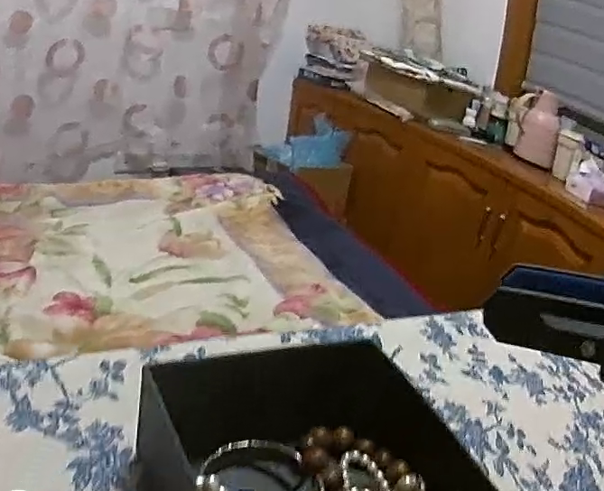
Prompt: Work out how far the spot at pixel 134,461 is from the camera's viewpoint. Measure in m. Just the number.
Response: 0.25

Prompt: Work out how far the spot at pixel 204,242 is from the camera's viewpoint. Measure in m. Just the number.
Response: 1.16

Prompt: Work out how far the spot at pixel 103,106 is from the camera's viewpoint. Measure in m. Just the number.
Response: 1.96

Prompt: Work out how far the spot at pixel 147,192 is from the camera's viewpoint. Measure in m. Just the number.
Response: 1.35

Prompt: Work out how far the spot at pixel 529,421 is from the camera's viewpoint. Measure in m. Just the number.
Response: 0.36

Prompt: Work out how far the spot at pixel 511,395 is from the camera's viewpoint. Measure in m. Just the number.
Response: 0.39

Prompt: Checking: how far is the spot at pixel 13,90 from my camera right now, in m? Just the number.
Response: 1.75

